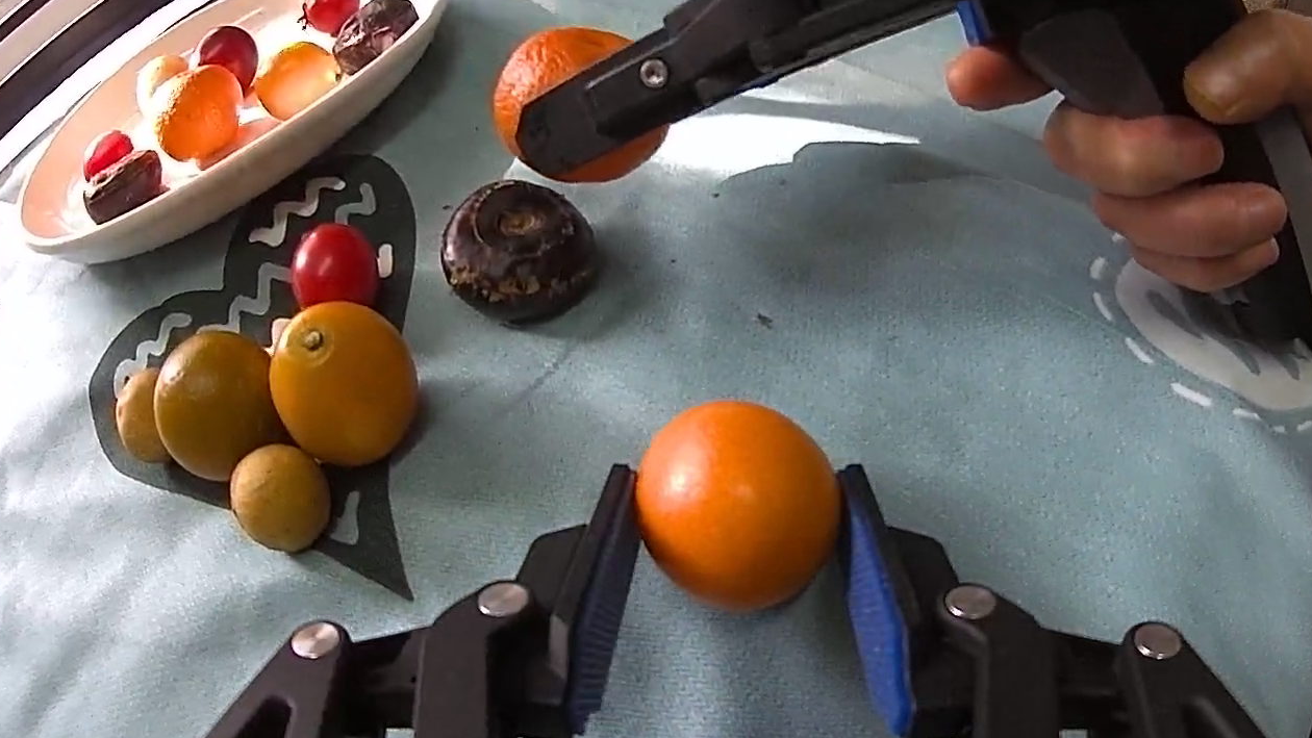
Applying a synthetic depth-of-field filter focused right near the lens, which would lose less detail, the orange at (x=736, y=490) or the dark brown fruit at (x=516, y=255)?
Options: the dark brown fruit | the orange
the orange
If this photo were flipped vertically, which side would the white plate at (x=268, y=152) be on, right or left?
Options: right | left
left
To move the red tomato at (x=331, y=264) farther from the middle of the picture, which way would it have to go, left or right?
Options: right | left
left
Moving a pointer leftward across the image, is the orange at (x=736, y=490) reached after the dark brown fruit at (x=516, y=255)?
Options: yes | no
no
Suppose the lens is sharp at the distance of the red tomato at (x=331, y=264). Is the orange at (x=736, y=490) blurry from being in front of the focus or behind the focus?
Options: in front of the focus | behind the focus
in front of the focus
